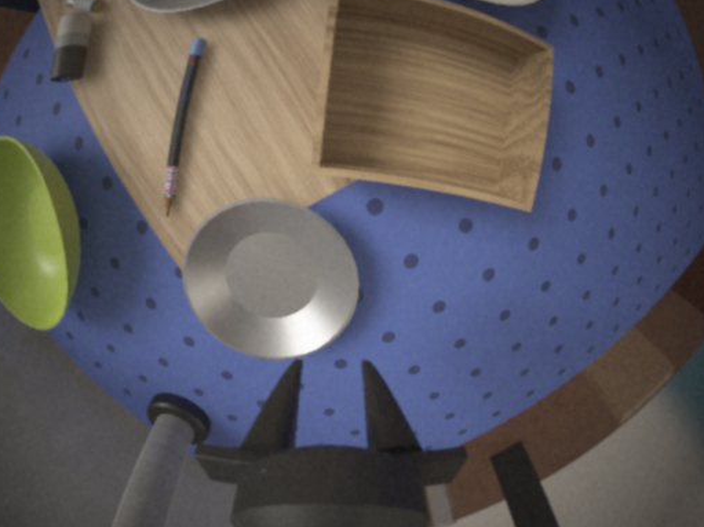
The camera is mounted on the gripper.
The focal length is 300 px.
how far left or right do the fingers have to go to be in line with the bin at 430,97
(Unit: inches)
2.8 inches to the right, approximately.
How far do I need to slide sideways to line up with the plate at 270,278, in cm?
It comes to 5.2 centimetres to the left.
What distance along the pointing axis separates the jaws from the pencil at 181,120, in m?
0.099 metres along the approach axis.
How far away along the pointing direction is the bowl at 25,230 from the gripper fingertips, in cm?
9.9 centimetres in the pointing direction.
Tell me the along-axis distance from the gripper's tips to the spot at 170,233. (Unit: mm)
The spot at 170,233 is 108 millimetres ahead.
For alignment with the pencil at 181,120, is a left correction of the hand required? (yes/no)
yes
